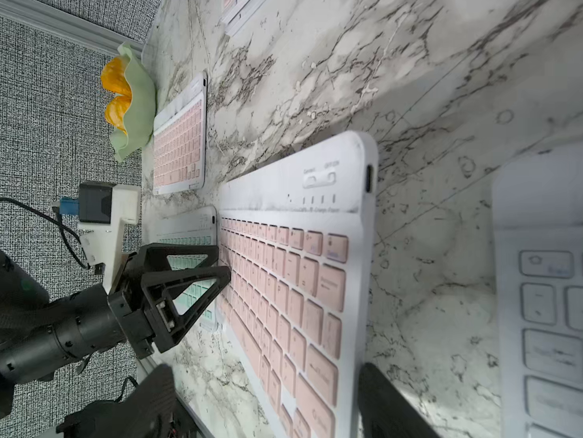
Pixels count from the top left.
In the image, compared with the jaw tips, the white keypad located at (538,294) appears higher.
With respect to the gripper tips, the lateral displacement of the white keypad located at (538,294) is 10.8 cm to the right.
